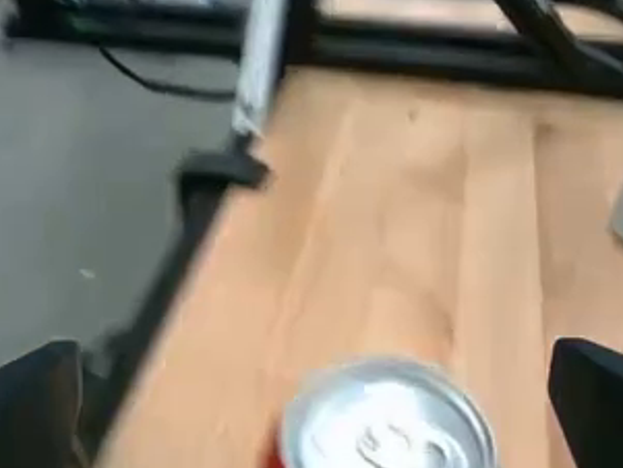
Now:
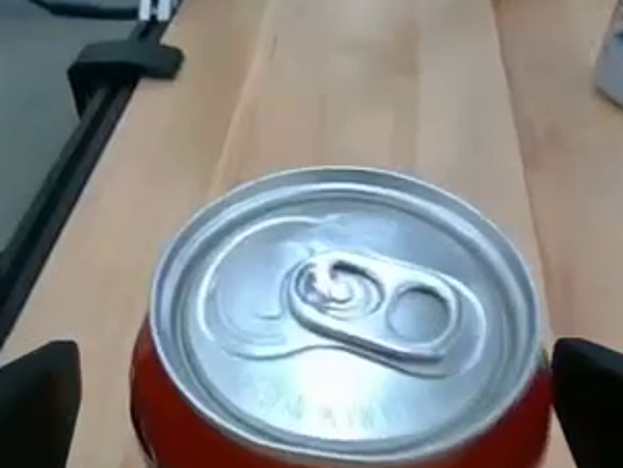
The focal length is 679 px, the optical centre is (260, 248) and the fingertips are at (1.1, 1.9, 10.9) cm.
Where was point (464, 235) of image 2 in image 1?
[463, 411]
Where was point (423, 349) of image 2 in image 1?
out of view
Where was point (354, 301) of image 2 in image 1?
[394, 449]
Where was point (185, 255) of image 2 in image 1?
[303, 405]
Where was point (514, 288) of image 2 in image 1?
[484, 447]
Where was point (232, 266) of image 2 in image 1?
[330, 418]
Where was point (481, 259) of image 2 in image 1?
[470, 427]
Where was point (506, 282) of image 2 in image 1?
[481, 443]
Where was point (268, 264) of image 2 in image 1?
[350, 419]
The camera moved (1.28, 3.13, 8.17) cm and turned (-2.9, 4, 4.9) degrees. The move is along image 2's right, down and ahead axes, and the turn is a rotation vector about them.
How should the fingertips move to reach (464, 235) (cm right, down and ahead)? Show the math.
Same point in image 1: (463, 411)
Lens distortion: small
With the camera's turn undone = (463, 411) rotated by (2.9, -4, -4.9) degrees = (422, 357)
Disparity in y = 357 - 235 = 122 px
Pixels from centre = 357 - 248 = 109 px
Depth = (focal length * move down - pixels from centre * move ahead) / disparity = (679 * 3.13 - 109 * 8.17) / 122 = (2125.27 - 890.53) / 122 = 1234.74 / 122 = 10.1 cm
Right of the camera = (x - centre x) * depth / focal length = (464 - 260) * 10.1 / 679 = 3.0 cm
Down from the camera = (y - centre y) * depth / focal length = (235 - 248) * 10.1 / 679 = -0.2 cm
From the fingertips = (right, down, depth) - fingertips = (3.0, -0.2, 10.1) - (1.1, 1.9, 10.9) = (1.9, -2.1, -0.8) cm
Is that point where the fingertips would close? no
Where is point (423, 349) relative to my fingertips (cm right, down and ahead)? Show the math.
Same point in image 1: out of view, so can't triangulate
Depth by eye ~ 8.4 cm
Right of the camera = (x - centre x) * depth / focal length = (423 - 260) * 8.4 / 679 = 2.0 cm
Down from the camera = (y - centre y) * depth / focal length = (349 - 248) * 8.4 / 679 = 1.2 cm
From the fingertips = (right, down, depth) - fingertips = (2.0, 1.2, 8.4) - (1.1, 1.9, 10.9) = (0.9, -0.7, -2.5) cm
Is that point where the fingertips would close? maybe
